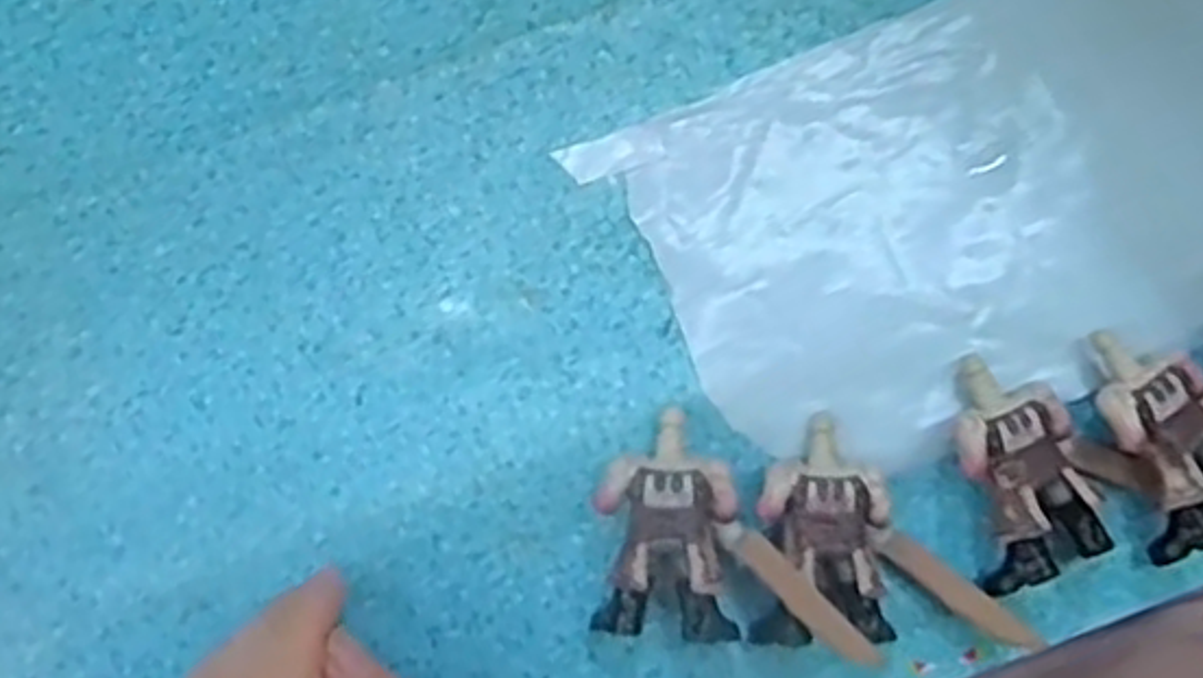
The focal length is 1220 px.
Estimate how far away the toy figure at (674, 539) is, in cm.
32.6
